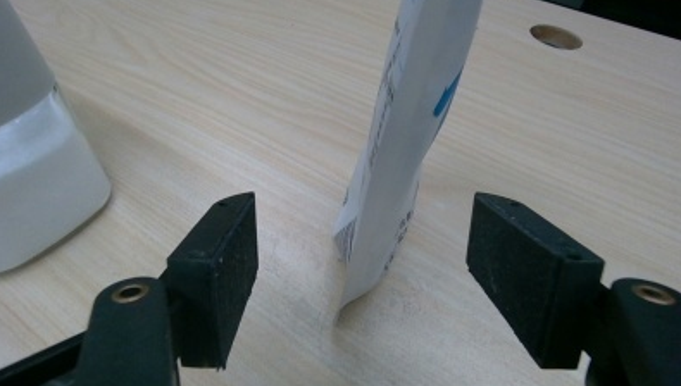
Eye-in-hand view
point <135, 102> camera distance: 24.5 centimetres
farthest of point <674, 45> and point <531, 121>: point <674, 45>
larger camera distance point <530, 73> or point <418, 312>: point <530, 73>
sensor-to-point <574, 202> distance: 22.5 centimetres
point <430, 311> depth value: 17.2 centimetres
